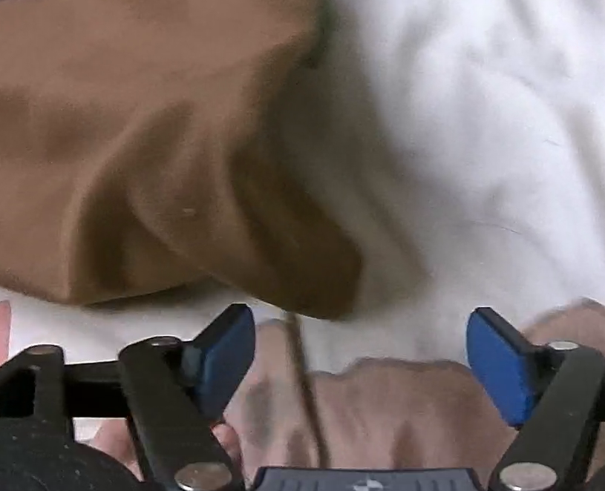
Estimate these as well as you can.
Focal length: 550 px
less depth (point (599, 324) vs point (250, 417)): Point (599, 324)
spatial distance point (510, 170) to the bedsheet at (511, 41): 5.6 cm
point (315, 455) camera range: 20.5 cm
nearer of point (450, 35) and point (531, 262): Point (531, 262)
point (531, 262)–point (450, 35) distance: 10.0 cm
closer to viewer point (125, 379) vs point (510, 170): Point (125, 379)
